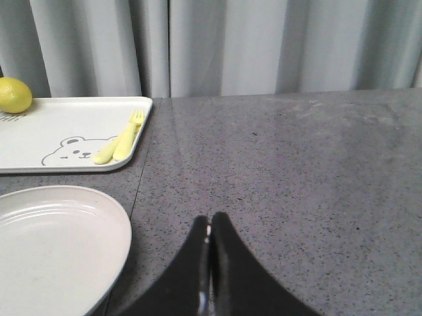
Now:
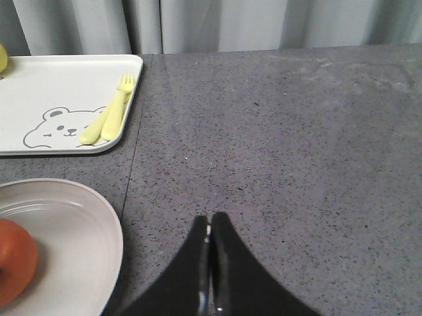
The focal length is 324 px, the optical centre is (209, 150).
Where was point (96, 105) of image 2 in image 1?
[109, 134]
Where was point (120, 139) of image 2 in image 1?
[130, 160]
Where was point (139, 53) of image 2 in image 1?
[149, 97]
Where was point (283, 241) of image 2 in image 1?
[280, 240]
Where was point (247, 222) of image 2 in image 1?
[246, 225]
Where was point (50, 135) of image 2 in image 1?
[66, 157]
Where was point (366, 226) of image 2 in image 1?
[358, 228]
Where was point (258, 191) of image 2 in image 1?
[256, 200]
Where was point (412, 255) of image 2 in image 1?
[402, 251]
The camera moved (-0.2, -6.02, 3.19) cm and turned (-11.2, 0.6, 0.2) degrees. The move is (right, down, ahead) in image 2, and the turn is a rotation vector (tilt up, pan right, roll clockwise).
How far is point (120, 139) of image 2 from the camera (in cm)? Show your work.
Match in image 1: (130, 160)
Lens distortion: small
Corrected for the turn = (130, 160) rotated by (11.2, -0.6, -0.2) degrees = (125, 96)
Shift in y = 96 - 139 = -43 px
Pixels from centre = 96 - 150 = -54 px
Depth = (focal length · move down - pixels from centre · move ahead) / shift = (324 · (-6.02) - (-54) · 3.19) / (-43) = (-1950.48 - (-172.26)) / (-43) = -1778.22 / (-43) = 41.4 cm
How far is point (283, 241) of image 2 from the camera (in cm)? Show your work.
Match in image 1: (280, 240)
Lens distortion: small
Corrected for the turn = (280, 240) rotated by (11.2, -0.6, -0.2) degrees = (274, 174)
Shift in y = 174 - 241 = -67 px
Pixels from centre = 174 - 150 = 24 px
Depth = (focal length · move down - pixels from centre · move ahead) / shift = (324 · (-6.02) - 24 · 3.19) / (-67) = (-1950.48 - 76.56) / (-67) = -2027.04 / (-67) = 30.3 cm
